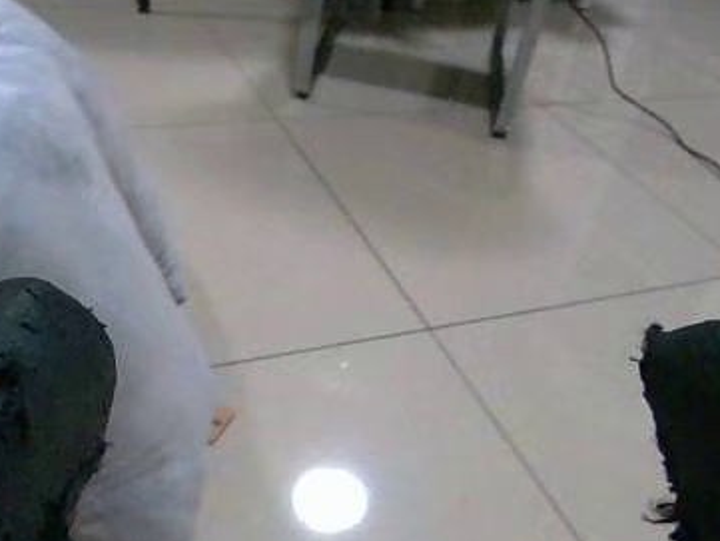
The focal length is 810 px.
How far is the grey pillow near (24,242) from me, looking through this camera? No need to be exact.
approx. 49 cm

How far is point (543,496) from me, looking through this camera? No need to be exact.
approx. 83 cm

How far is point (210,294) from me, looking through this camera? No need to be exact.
approx. 97 cm

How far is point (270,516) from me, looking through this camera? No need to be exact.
approx. 75 cm

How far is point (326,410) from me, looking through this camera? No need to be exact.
approx. 86 cm

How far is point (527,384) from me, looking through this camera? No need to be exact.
approx. 95 cm

